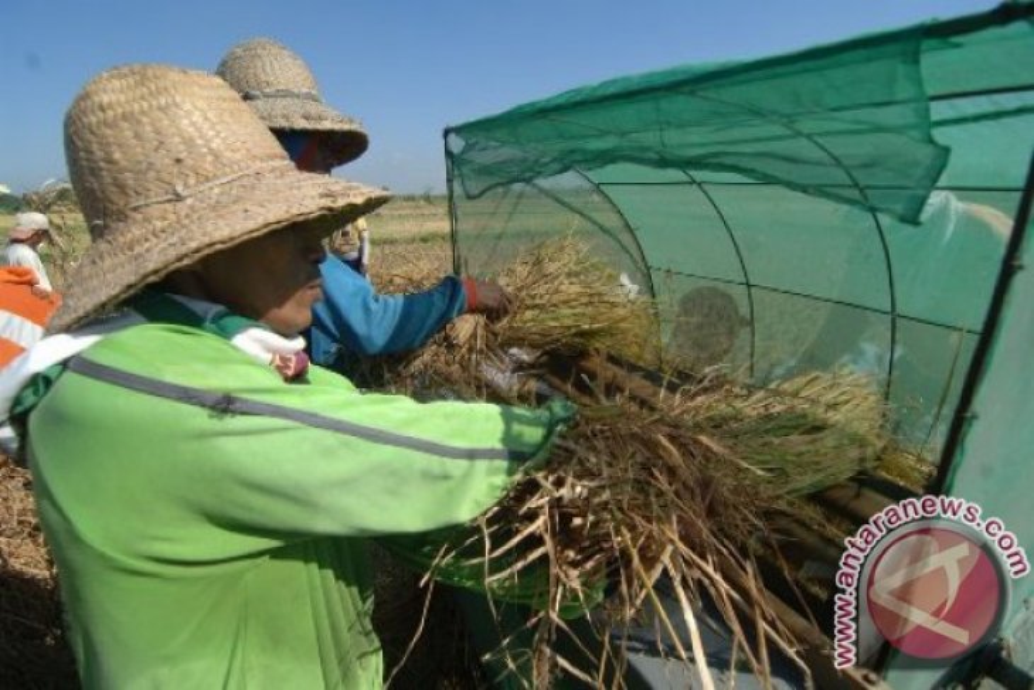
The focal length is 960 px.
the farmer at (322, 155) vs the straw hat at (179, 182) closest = straw hat
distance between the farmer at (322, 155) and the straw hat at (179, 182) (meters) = 1.007
